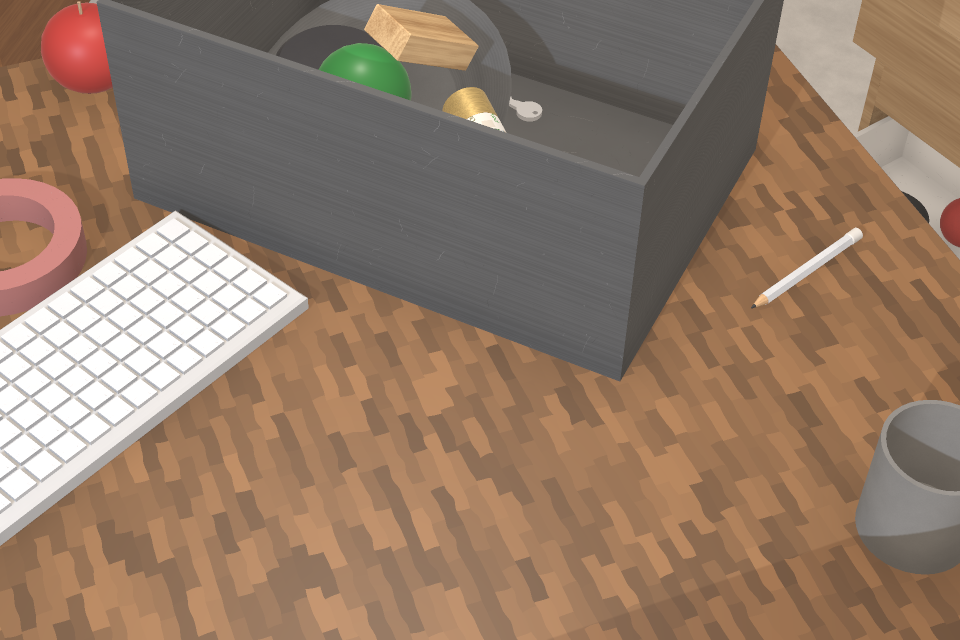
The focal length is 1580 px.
What's the depth to the spot at column 732, row 291, in inches?
Answer: As far as I can tell, the spot at column 732, row 291 is 42.6 in from the camera.
How far does the spot at column 224, row 525 lie from the point of view of this shot, in inches?
Answer: The camera is separated from the spot at column 224, row 525 by 37.0 in.
How far are the key @ column 526, row 110 and the block @ column 420, row 37 from each other, in inches?
Answer: The straight-line distance between the key @ column 526, row 110 and the block @ column 420, row 37 is 6.6 in.
